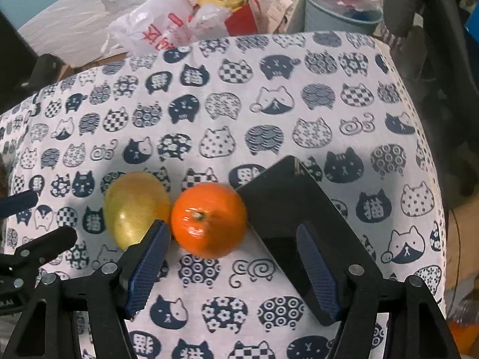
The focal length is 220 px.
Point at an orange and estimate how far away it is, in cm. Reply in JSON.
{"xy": [208, 220], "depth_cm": 16.1}
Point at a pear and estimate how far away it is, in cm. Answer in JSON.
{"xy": [134, 209], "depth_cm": 16.0}
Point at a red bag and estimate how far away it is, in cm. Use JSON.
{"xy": [238, 15], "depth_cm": 48.5}
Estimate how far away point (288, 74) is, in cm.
24.2
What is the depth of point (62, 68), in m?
0.760
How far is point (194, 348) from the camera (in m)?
0.153
